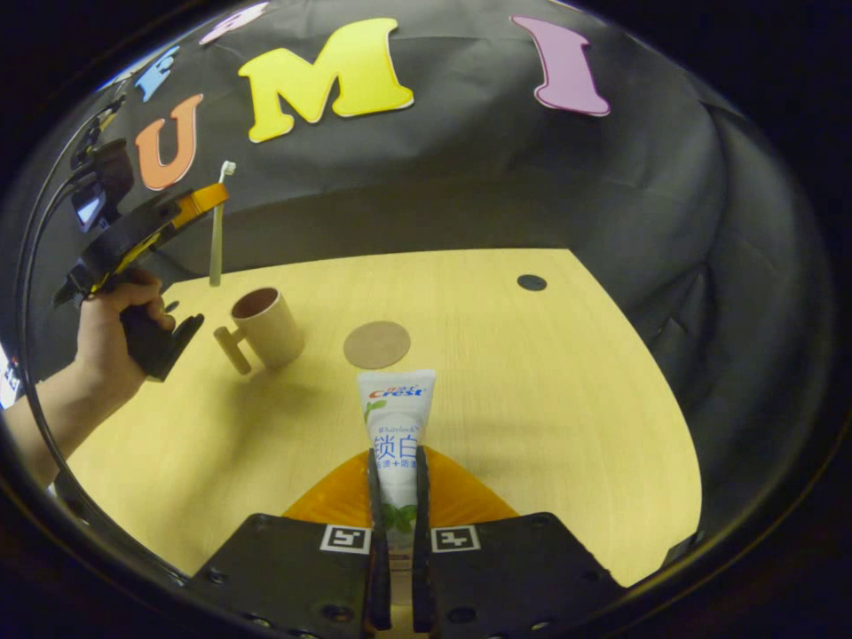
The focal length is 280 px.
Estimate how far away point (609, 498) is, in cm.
17.1
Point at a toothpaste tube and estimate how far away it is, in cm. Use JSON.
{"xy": [396, 393], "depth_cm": 16.5}
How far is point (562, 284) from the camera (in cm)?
43.7
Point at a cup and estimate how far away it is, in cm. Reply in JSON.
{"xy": [265, 325], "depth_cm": 31.7}
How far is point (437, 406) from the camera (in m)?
0.295
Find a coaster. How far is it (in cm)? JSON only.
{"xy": [376, 344], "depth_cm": 37.8}
